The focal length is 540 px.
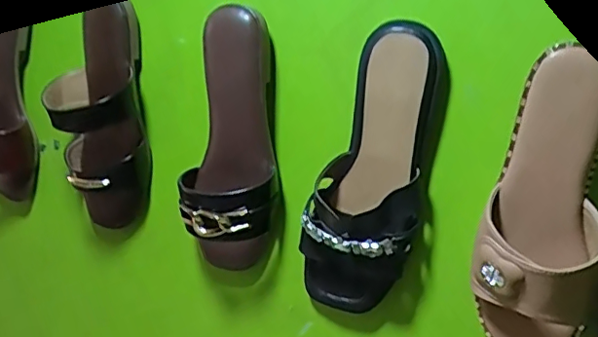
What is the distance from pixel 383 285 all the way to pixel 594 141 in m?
0.200

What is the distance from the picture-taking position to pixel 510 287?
0.387 m

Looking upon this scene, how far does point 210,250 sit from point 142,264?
0.456 feet

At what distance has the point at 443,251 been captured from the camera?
1.491 feet

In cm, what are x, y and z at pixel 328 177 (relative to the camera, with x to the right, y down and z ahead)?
(2.5, 0.8, 45.9)

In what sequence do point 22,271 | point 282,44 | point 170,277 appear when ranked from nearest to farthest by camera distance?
point 282,44 < point 170,277 < point 22,271

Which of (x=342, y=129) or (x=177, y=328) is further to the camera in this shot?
(x=177, y=328)

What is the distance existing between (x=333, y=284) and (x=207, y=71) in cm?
21.4

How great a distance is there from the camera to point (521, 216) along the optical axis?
15.71 inches

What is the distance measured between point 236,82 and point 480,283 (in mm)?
250

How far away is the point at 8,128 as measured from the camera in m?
0.534

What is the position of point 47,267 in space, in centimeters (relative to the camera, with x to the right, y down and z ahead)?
(-30.9, 12.1, 66.9)

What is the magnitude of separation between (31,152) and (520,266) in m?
0.500

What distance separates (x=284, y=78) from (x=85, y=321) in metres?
0.434

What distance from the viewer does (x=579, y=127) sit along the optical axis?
37.3 cm

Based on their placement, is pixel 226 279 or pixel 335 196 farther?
pixel 226 279

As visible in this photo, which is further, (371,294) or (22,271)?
(22,271)

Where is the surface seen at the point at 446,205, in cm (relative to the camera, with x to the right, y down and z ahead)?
(12.0, 3.0, 44.3)

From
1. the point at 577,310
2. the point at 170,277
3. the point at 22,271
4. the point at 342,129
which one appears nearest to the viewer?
the point at 577,310

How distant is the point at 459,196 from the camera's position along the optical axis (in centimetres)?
44.0

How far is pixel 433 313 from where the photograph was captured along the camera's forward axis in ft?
1.539

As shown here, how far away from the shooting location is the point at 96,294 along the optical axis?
2.178 ft

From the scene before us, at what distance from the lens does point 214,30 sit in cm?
44.2
